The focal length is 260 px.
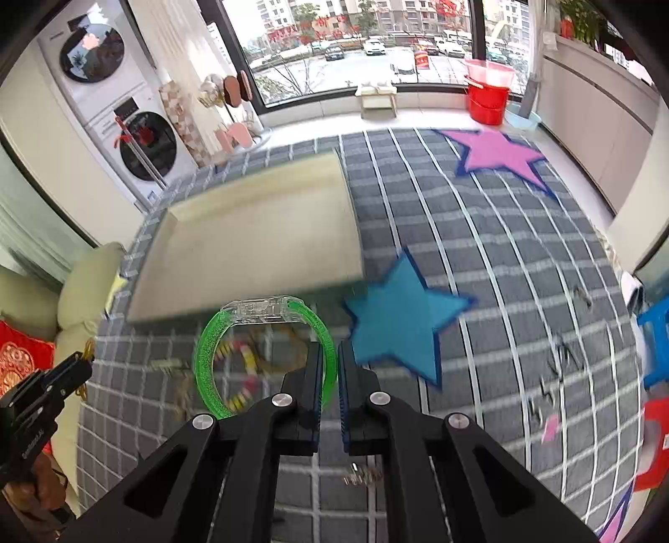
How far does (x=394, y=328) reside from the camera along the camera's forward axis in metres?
0.21

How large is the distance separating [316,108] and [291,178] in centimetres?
176.3

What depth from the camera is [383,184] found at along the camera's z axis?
302 mm

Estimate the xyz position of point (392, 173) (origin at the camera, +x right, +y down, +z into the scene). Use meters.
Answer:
(0.086, -0.147, 0.309)

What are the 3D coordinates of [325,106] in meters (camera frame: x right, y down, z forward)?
(-0.019, -1.353, 1.606)

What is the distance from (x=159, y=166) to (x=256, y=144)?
27.84 inches

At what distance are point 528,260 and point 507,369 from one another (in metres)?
0.12

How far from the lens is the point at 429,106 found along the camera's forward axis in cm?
146.8

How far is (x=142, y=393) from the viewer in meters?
0.23

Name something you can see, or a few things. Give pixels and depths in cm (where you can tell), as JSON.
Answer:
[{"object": "small metal charm", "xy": [361, 476], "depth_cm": 15.2}, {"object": "grey checked cloth", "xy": [481, 258], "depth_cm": 22.0}, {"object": "green plastic bangle", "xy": [207, 367]}]

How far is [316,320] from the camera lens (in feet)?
0.41

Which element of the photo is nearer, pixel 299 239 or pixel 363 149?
pixel 299 239

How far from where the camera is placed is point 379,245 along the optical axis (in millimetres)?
256

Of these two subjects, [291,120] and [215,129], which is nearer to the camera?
[215,129]

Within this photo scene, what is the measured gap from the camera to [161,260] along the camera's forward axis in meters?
0.33

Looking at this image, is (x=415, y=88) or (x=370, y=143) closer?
(x=370, y=143)

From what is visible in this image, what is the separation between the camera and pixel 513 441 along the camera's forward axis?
0.13 metres

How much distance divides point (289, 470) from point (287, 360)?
0.10m
